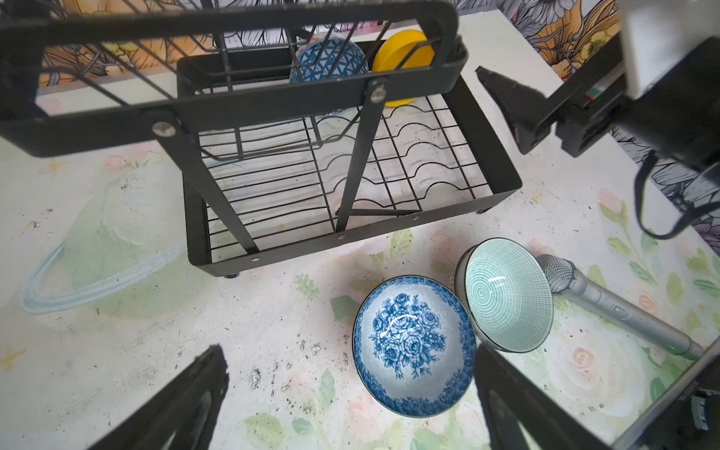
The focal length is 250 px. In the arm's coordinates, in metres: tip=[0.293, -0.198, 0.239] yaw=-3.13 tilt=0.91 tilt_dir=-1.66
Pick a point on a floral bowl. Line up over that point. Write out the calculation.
Floral bowl: at (413, 342)
Where the gripper would land: (325, 349)
Gap right in the picture ≈ 0.097 m
Gap up in the picture ≈ 0.006 m
Picture right, in the arm's axes = (cos(yaw), sin(yaw)) = (cos(-3.13), sin(-3.13)) = (-1.000, -0.012)
Picture up, in the arm's axes = (-sin(yaw), cos(yaw)) = (0.012, -1.000)
Move = gap right × picture right + gap up × picture up = 0.097 × (-1.000, -0.012) + 0.006 × (0.012, -1.000) = (-0.097, -0.007) m
Goal = tip + move = (0.293, -0.198) + (-0.097, -0.007) = (0.196, -0.205) m
Distance to move = √((-0.097)² + (-0.007)²) = 0.097 m
Lined up to begin with (within 0.02 m)? 0.097 ≥ 0.02, so no
